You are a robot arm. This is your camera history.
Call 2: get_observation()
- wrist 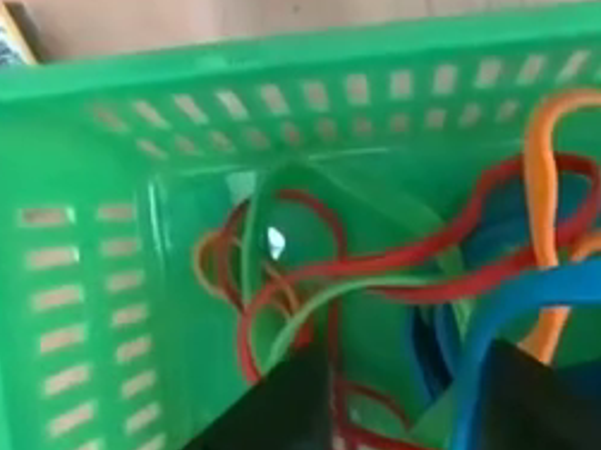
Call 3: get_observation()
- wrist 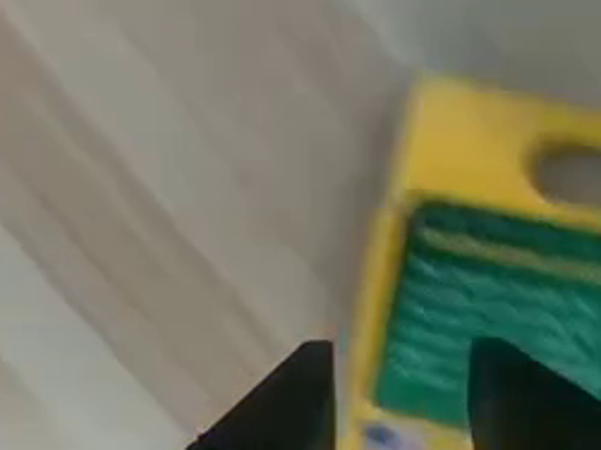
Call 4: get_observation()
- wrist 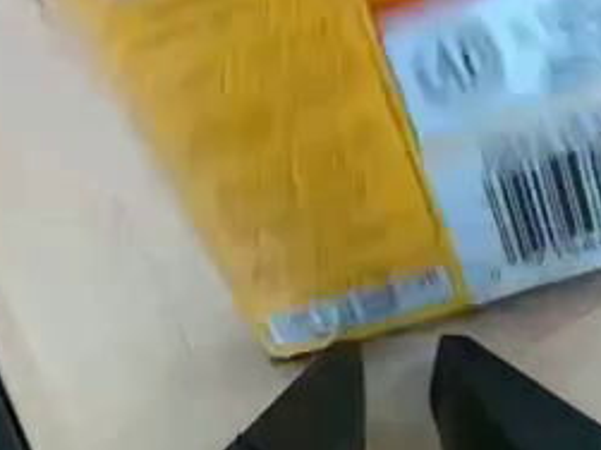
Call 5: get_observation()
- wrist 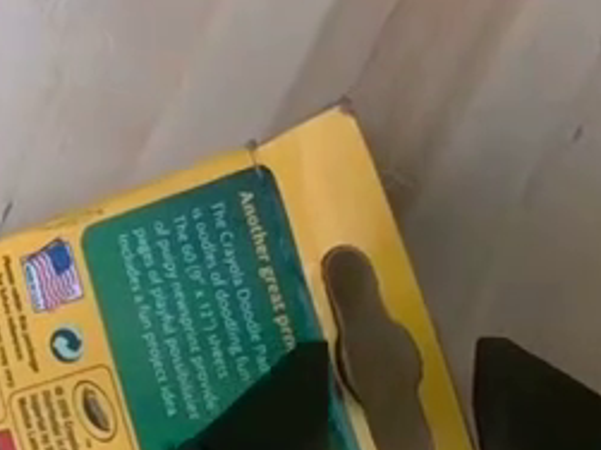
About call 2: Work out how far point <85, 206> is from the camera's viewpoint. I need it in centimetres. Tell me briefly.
Point <85, 206> is at a depth of 15.0cm.

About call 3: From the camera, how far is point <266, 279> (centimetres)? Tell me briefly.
From the lens, point <266, 279> is about 13.1cm away.

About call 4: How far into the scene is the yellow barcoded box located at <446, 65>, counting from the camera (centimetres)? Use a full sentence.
The z-distance from the camera to the yellow barcoded box located at <446, 65> is 8.1cm.

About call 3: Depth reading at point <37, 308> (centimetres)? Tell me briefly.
The photo places point <37, 308> at a depth of 14.6cm.

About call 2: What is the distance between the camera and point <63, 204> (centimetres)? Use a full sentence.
From where the picture was taken, point <63, 204> is about 14.2cm away.

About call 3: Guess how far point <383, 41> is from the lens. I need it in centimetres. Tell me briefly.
The estimated depth of point <383, 41> from the camera is 12.0cm.

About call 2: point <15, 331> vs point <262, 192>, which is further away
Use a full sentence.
Measured from the camera, the farther of point <15, 331> and point <262, 192> is point <262, 192>.

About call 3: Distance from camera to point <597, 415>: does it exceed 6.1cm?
Yes.

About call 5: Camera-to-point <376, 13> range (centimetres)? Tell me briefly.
Point <376, 13> is at a depth of 12.1cm.

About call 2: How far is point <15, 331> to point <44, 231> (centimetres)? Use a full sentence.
The vector from point <15, 331> to point <44, 231> has a length of 1.9cm.

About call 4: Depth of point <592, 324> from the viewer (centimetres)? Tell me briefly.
The estimated depth of point <592, 324> from the camera is 10.0cm.

